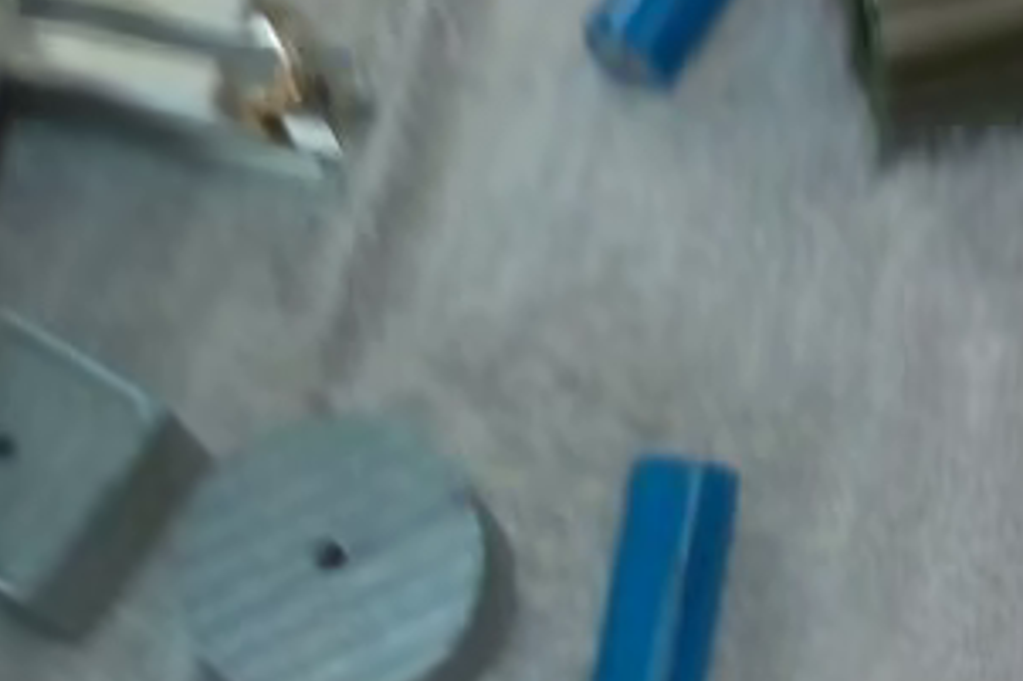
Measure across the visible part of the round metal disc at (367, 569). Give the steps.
Real span ≈ 5.0 cm
Edge pixels: (188, 615), (497, 537)
Span in the image = sqrt((497 - 188)^2 + (615 - 537)^2) = 319 px
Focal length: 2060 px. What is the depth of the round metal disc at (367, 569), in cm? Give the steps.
Depth = focal length * real span / span in the image = 2060 * 5.0 / 319 = 32.3 cm
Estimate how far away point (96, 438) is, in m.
0.331
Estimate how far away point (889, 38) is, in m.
0.324
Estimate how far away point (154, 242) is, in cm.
37.1
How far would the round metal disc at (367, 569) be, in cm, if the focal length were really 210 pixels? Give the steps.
Depth = focal length * real span / span in the image = 210 * 5.0 / 319 = 3.3 cm
